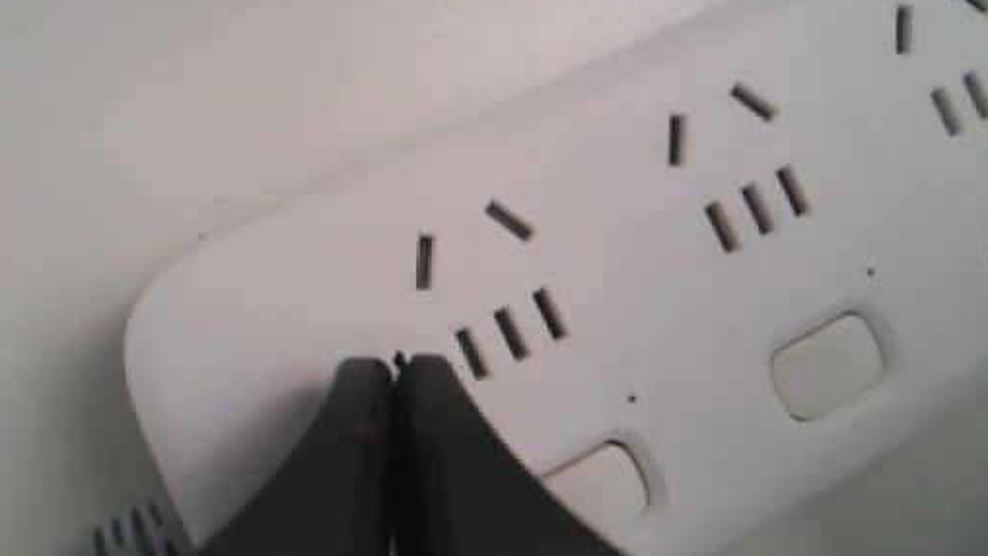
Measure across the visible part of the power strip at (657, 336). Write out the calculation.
Physical span ~ 7.0 cm
Opposite edges: (545, 91), (746, 529)
Span in the image = sqrt((746 - 545)**2 + (529 - 91)**2) = 482 px
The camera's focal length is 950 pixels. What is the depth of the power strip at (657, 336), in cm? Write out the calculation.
Depth = focal length * physical span / span in the image = 950 * 7.0 / 482 = 13.8 cm
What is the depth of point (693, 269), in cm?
14.0
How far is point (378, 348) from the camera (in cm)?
13.2
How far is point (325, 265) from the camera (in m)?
0.132
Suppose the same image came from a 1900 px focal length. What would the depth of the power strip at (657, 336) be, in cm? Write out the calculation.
Depth = focal length * physical span / span in the image = 1900 * 7.0 / 482 = 27.6 cm
